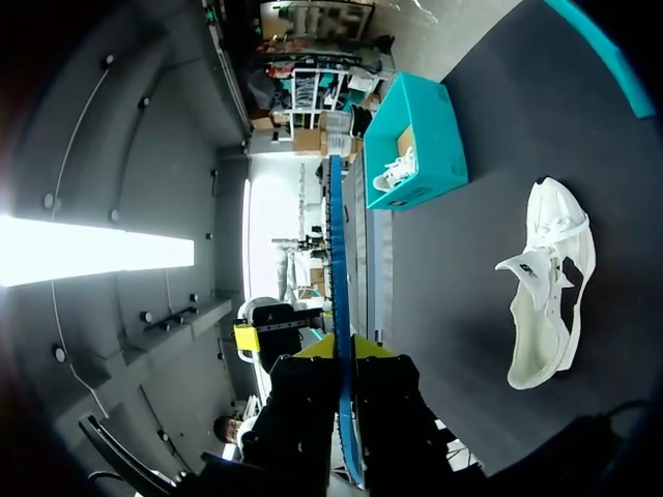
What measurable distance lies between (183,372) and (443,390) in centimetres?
398.5

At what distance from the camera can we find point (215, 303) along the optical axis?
12.923 feet

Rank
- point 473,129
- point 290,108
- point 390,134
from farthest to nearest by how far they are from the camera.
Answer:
point 290,108
point 390,134
point 473,129

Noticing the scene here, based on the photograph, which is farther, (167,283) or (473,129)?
(167,283)

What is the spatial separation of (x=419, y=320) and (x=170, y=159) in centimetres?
397.4

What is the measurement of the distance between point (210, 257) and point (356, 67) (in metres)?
4.634

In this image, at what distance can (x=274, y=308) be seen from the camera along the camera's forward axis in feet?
0.997

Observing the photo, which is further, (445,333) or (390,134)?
(390,134)

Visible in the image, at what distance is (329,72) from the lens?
238.1 cm

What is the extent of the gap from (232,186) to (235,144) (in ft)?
3.607

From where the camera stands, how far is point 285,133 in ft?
14.411

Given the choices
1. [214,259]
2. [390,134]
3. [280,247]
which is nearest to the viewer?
[390,134]

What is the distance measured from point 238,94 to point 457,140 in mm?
4505

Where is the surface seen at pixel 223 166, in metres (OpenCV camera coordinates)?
(-2.938, -2.132, 4.310)

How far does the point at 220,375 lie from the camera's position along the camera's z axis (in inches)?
150.47

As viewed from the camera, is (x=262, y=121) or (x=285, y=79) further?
(x=262, y=121)

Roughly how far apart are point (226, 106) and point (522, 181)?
4600 mm

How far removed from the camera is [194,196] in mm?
3406

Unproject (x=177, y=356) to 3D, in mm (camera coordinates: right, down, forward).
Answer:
(-2745, 1660, 2469)

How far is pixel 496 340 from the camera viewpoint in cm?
33.5

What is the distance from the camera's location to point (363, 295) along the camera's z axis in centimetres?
138.6

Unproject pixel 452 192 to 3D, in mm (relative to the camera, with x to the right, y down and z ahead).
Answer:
(265, -157, 482)

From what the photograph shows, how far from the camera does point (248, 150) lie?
4345 mm
